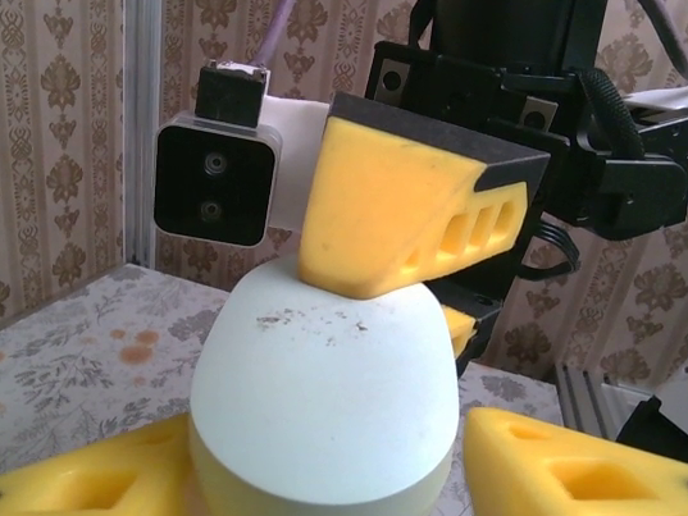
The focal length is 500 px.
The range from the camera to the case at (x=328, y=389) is 70 millimeters.
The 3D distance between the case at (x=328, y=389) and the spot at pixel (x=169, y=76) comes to 828 millimeters.
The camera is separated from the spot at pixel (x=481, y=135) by 117 millimeters.
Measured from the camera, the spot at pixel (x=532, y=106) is 145 millimeters away.
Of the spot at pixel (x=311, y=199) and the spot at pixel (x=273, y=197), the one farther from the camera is the spot at pixel (x=273, y=197).
